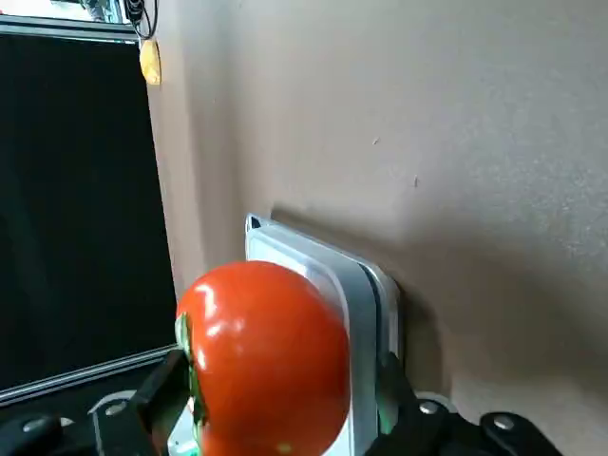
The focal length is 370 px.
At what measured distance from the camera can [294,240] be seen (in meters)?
0.22

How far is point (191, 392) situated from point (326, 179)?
14.2 centimetres

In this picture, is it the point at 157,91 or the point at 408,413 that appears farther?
the point at 157,91

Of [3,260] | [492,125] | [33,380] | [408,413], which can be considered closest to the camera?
[408,413]

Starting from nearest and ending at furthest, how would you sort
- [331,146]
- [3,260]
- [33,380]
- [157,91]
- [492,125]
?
[492,125] < [331,146] < [157,91] < [3,260] < [33,380]

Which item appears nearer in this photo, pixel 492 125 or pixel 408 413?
pixel 408 413

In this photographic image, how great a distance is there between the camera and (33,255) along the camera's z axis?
107.5 cm

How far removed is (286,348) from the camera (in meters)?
0.12

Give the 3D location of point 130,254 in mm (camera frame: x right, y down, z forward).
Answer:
(-569, 80, 1195)

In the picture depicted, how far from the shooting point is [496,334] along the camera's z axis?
132mm

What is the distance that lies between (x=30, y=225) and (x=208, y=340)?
1.21m

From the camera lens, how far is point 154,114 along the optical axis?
1105mm

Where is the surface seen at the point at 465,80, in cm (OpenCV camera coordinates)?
(5.6, -5.3, 12.9)

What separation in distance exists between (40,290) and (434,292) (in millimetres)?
1281

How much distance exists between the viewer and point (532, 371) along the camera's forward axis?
12.2cm

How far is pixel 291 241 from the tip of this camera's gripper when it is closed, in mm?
78

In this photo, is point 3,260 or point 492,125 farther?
point 3,260

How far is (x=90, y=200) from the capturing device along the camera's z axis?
1.11 meters

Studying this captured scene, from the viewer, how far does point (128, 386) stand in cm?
125.1

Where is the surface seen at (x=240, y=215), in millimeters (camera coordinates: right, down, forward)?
(-72, -16, 411)

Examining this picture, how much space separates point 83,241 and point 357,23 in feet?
3.92

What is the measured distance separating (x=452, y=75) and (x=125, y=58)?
1.22 m

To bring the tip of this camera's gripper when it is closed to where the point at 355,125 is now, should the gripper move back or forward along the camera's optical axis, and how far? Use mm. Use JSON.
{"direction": "forward", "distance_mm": 35}

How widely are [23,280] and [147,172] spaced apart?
0.48 meters

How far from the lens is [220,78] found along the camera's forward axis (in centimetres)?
40.4

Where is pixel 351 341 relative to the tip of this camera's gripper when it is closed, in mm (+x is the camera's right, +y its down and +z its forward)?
(27, -9, -7)

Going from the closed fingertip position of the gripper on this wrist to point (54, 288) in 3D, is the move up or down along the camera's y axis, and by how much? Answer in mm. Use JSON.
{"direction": "down", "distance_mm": 125}
